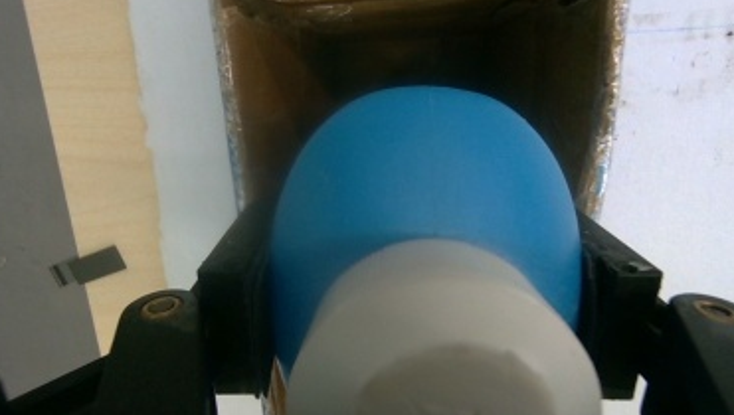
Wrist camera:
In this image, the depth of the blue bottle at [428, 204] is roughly 7.4 centimeters.
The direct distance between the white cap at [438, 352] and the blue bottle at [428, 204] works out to 2.8 centimeters.
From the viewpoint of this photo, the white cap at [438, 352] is 5.3 centimeters away.
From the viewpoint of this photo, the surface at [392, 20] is 19.5 centimeters away.
